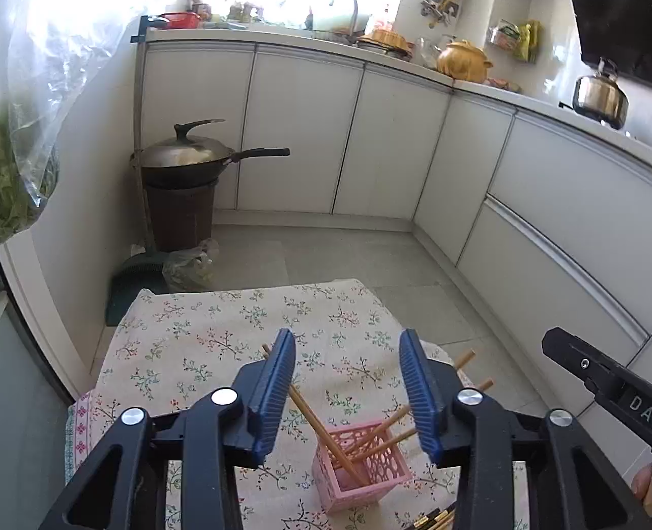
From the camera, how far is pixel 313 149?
114.6 centimetres

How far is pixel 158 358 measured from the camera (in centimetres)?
41.0

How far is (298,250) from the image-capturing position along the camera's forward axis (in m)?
1.23

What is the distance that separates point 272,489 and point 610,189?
0.91 m

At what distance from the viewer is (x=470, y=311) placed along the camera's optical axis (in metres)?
1.08

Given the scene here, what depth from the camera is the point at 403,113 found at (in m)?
1.13

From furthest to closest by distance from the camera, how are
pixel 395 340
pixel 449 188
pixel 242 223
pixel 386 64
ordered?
1. pixel 242 223
2. pixel 449 188
3. pixel 386 64
4. pixel 395 340

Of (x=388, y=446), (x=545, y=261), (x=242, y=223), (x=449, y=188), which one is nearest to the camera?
(x=388, y=446)

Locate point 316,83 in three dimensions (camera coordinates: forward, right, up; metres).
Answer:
(0.993, -0.045, 0.648)

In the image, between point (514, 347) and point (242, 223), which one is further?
point (242, 223)

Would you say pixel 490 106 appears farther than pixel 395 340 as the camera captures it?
Yes

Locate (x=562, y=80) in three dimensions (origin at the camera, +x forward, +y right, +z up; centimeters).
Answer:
(99.4, 112.4, 89.9)

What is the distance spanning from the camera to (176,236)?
0.93 meters

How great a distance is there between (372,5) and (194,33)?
1.05 metres

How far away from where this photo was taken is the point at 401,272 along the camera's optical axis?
4.029 ft

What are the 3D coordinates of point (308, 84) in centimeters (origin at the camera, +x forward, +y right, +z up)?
(98.8, -7.1, 64.0)

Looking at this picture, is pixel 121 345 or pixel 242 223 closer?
pixel 121 345

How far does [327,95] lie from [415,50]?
29.19 inches

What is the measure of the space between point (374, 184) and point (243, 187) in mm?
546

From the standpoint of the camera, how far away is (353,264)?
1217mm

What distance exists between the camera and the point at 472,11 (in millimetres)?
1178

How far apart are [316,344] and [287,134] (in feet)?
2.81

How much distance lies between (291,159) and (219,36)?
552 millimetres
